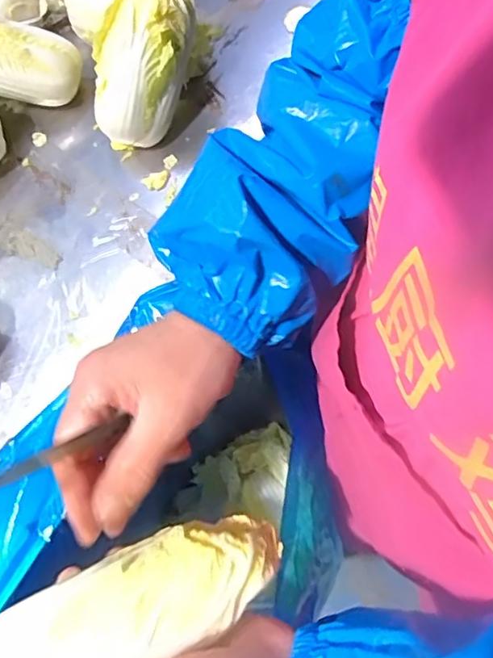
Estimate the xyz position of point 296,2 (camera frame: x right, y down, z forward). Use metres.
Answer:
(0.060, -0.400, 0.614)

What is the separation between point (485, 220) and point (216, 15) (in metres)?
0.57

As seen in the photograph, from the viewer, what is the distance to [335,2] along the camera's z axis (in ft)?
0.93

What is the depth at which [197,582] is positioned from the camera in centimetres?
31.4

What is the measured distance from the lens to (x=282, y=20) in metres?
0.61

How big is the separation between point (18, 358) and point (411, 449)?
356mm

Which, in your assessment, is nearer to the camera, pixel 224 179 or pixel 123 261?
pixel 224 179

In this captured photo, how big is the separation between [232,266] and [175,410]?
78 millimetres

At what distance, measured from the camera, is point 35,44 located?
1.764 feet

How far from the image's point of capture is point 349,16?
0.905ft

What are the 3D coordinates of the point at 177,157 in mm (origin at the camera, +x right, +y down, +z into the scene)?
(-71, -179, 558)

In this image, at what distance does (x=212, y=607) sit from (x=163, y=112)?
0.41 m

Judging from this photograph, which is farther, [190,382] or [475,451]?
[190,382]

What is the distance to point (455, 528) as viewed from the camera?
0.28 metres

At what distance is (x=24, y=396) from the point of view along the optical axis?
0.50m

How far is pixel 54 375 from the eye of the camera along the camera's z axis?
50.4cm

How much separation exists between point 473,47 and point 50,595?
315 mm

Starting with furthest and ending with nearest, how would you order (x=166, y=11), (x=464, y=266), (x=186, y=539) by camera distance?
(x=166, y=11)
(x=186, y=539)
(x=464, y=266)

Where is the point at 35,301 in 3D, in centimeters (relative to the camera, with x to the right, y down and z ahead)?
(-19.1, -3.0, 52.8)

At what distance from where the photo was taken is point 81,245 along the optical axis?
0.54 metres

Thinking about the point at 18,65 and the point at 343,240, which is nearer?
the point at 343,240

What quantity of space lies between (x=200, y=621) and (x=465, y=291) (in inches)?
8.85

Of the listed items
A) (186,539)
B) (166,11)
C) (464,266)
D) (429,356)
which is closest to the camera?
(464,266)
